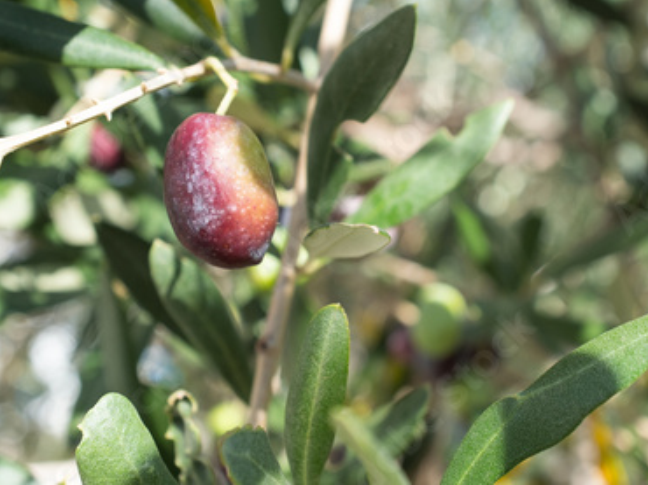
The green leaf near column 356, row 95 is how far from the camera? No need to be exact.

8 in

